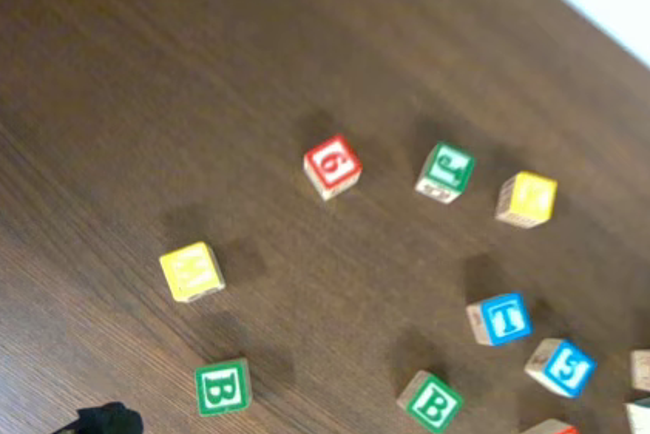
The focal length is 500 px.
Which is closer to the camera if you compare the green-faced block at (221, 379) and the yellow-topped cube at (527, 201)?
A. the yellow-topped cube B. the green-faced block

B.

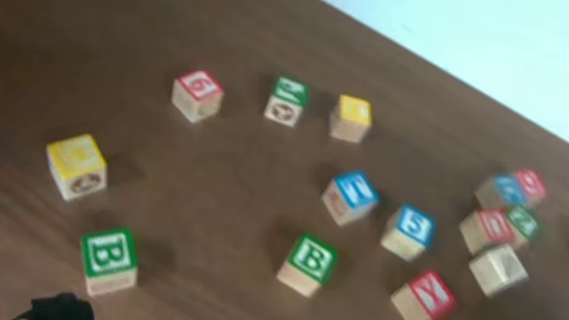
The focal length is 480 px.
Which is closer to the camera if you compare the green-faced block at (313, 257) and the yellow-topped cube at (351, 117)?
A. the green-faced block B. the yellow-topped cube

A.

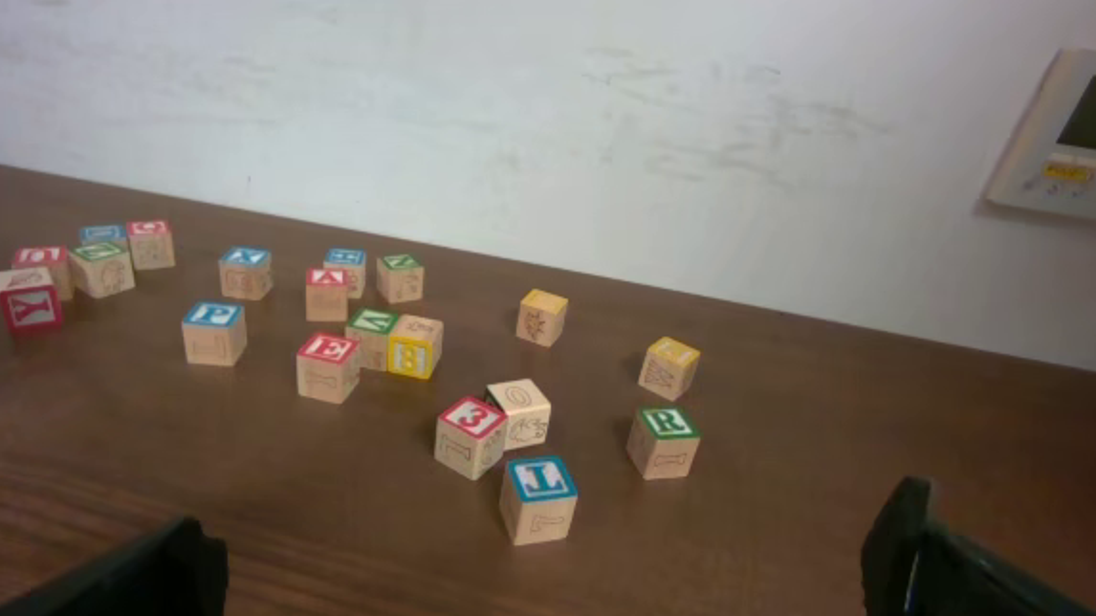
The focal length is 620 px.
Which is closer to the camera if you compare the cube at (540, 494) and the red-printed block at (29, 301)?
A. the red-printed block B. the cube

B.

